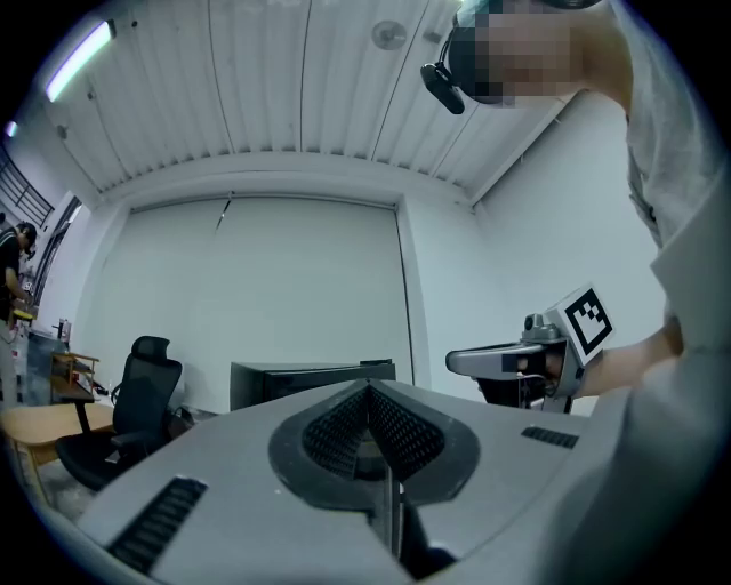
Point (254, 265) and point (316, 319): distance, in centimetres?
about 68.3 cm
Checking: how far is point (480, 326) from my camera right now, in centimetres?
about 124.5 cm
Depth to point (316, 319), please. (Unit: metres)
about 1.232 m
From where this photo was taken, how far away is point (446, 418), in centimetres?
about 6.1 cm
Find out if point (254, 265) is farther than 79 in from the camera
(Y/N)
N
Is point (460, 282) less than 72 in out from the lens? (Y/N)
Y
